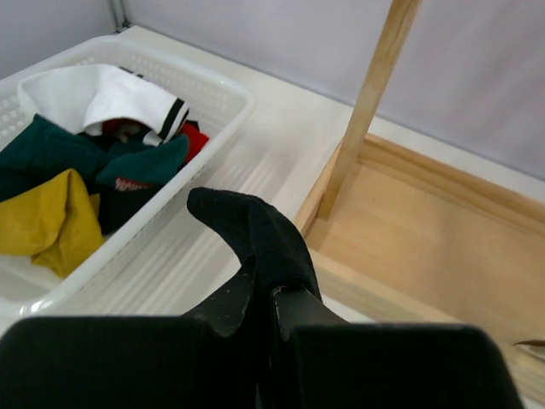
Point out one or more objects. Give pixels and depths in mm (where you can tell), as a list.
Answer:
- teal sock (41, 153): 319 mm
- striped white sock (102, 97): 378 mm
- mustard sock (41, 218): 317 mm
- black sock (256, 235)
- white basket (223, 78): 436 mm

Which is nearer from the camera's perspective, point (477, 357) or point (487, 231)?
point (477, 357)

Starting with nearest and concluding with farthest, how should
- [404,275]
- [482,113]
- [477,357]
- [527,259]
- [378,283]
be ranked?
[477,357] < [378,283] < [404,275] < [527,259] < [482,113]

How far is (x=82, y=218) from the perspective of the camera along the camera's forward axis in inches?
12.89

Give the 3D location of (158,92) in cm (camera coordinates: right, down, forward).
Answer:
(-13.8, -13.6, 40.5)

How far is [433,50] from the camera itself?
1.681 ft

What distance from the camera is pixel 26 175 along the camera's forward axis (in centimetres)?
32.7

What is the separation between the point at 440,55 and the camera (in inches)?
20.15

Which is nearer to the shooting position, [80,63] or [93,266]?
[93,266]

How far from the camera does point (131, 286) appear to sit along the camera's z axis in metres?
0.36

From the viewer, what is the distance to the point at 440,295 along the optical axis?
385 mm

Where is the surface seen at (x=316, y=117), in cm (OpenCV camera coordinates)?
(7.6, -15.0, 57.9)

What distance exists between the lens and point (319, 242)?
415 millimetres

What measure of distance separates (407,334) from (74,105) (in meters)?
0.49

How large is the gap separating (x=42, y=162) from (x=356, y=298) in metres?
0.34

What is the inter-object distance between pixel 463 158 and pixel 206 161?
43.6cm

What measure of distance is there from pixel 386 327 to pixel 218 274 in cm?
35.9

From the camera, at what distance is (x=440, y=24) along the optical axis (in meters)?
0.48
